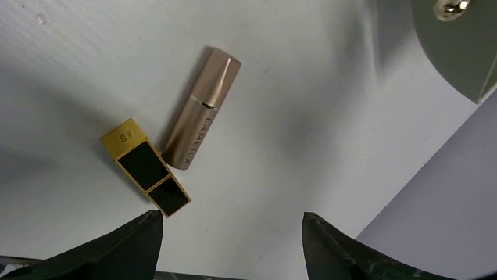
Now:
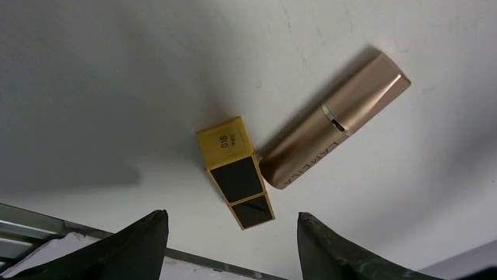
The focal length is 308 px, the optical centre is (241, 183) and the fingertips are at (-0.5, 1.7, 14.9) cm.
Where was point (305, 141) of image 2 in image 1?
[187, 125]
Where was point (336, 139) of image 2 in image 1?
[208, 115]
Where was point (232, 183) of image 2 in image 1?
[140, 170]
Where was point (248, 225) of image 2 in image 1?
[171, 212]
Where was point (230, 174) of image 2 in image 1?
[135, 160]
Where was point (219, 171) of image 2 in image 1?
[126, 159]
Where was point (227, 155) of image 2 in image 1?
[127, 145]
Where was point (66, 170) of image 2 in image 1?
out of view
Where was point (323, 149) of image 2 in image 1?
[201, 126]
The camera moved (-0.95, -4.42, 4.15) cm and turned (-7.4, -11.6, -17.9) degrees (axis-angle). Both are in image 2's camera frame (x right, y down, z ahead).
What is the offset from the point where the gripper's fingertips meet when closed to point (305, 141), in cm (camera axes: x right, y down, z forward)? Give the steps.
Same point in image 1: (187, 125)
Lens distortion: small
With the camera's turn undone = (187, 125) rotated by (7.4, 11.6, 17.9) degrees = (275, 79)
Parallax in y = 79 - 141 = -62 px
Pixels from centre = 79 - 183 = -104 px
Depth = (focal length * move down - pixels from centre * move ahead) / parallax = (308 * (-4.42) - (-104) * 4.15) / (-62) = (-1361.36 - (-431.6)) / (-62) = -929.76 / (-62) = 15.0 cm
Right of the camera = (x - centre x) * depth / focal length = (305 - 241) * 15.0 / 308 = 3.1 cm
Down from the camera = (y - centre y) * depth / focal length = (141 - 183) * 15.0 / 308 = -2.0 cm
Offset = (right, down, depth) - fingertips = (3.1, -2.0, 15.0) - (-0.5, 1.7, 14.9) = (3.6, -3.7, 0.1) cm
Would the fingertips close on that exact spot? no
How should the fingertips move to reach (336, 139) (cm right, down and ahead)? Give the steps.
Same point in image 1: (208, 115)
Lens distortion: small
With the camera's turn undone = (208, 115) rotated by (7.4, 11.6, 17.9) degrees = (300, 74)
Parallax in y = 74 - 139 = -65 px
Pixels from centre = 74 - 183 = -109 px
Depth = (focal length * move down - pixels from centre * move ahead) / parallax = (308 * (-4.42) - (-109) * 4.15) / (-65) = (-1361.36 - (-452.35)) / (-65) = -909.01 / (-65) = 14.0 cm
Right of the camera = (x - centre x) * depth / focal length = (336 - 241) * 14.0 / 308 = 4.3 cm
Down from the camera = (y - centre y) * depth / focal length = (139 - 183) * 14.0 / 308 = -2.0 cm
Offset = (right, down, depth) - fingertips = (4.3, -2.0, 14.0) - (-0.5, 1.7, 14.9) = (4.8, -3.7, -0.9) cm
Would the fingertips close on that exact spot? no
